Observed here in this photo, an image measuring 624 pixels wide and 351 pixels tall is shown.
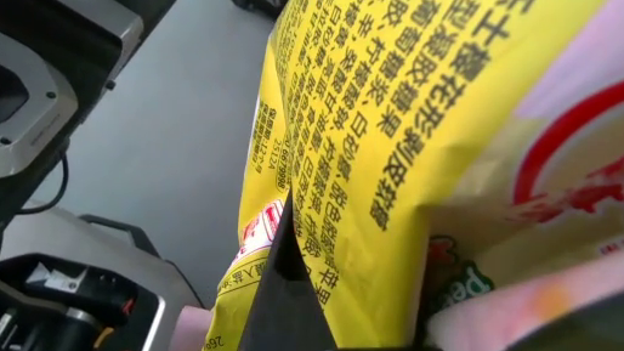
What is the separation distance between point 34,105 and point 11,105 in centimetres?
1.5

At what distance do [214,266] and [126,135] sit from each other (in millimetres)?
543

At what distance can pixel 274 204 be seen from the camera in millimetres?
123

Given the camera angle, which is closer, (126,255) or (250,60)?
(126,255)

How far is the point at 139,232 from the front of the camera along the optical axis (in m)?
1.067

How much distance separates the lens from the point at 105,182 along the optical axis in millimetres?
1168

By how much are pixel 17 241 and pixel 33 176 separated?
2.331 feet

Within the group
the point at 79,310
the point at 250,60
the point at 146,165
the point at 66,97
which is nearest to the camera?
the point at 66,97

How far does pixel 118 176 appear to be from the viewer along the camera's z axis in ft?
3.940

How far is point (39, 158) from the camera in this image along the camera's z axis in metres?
0.327

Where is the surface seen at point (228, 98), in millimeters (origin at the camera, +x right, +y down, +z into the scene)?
(-339, -313, 1631)

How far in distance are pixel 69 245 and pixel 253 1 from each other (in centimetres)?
174.9

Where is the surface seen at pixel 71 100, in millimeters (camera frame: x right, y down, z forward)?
(-212, -66, 350)

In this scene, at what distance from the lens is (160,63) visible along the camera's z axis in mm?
1589

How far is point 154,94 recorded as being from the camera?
149.1 cm

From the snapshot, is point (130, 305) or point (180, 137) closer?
point (130, 305)

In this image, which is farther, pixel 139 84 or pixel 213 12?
pixel 213 12

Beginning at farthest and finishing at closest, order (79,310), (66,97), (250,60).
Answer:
(250,60) > (79,310) > (66,97)

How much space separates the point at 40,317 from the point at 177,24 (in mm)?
1446

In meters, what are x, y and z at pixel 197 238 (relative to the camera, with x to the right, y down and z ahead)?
(-0.336, 0.185, 1.165)

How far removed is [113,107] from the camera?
1.363m

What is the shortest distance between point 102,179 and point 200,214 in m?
0.301

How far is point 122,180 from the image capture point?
3.921 feet
